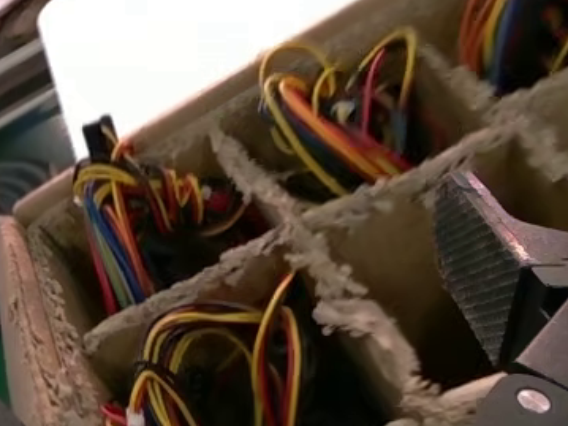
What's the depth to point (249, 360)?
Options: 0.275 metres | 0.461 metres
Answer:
0.275 metres
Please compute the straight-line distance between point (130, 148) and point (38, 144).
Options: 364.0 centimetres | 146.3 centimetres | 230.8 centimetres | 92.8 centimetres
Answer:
146.3 centimetres
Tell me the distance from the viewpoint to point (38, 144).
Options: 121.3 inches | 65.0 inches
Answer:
65.0 inches
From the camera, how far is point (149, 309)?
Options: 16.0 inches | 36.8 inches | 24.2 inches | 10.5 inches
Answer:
10.5 inches
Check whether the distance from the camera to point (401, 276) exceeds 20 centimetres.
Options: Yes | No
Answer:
Yes
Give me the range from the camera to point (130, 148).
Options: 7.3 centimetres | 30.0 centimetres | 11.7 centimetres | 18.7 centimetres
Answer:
30.0 centimetres
